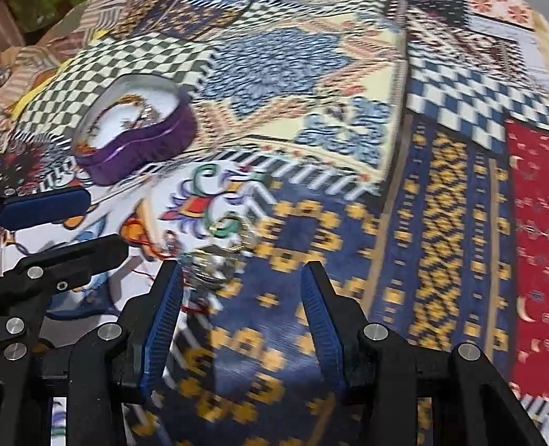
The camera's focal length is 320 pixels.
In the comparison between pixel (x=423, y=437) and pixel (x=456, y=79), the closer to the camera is pixel (x=423, y=437).
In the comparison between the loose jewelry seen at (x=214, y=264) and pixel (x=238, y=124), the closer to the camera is the loose jewelry seen at (x=214, y=264).
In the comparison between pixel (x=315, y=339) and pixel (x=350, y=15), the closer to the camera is pixel (x=315, y=339).
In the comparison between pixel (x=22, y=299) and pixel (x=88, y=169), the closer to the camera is pixel (x=22, y=299).
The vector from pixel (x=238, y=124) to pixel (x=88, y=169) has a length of 11.9 cm.
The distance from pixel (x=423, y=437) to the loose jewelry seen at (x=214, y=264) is 12.4 cm.
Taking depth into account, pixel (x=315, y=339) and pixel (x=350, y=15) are 32.1 cm apart.
